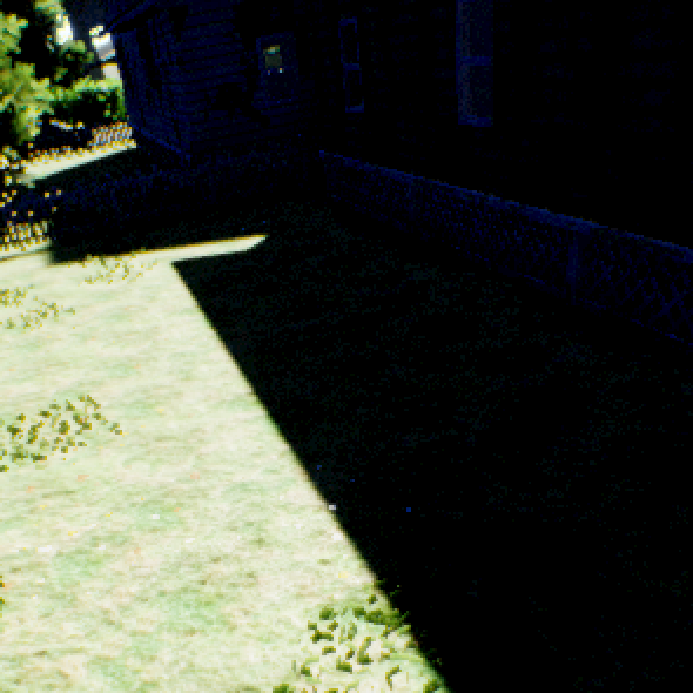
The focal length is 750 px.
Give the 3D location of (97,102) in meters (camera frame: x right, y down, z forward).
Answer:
(-17.42, -16.21, 54.48)

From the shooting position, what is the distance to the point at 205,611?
5.18 m

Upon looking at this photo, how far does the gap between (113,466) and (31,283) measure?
9439mm

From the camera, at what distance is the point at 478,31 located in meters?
19.3

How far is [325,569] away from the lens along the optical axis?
5.54m

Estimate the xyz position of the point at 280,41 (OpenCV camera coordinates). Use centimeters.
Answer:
(-272, -1098, 3096)

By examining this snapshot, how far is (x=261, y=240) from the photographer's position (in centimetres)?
1622

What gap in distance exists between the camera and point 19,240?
1883 centimetres

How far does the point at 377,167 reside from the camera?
1550 cm

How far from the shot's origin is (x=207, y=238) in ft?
56.4

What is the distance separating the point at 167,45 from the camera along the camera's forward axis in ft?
69.7

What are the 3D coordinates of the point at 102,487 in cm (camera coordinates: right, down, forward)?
(-244, 140, 711)

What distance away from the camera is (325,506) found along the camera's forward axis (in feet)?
21.0
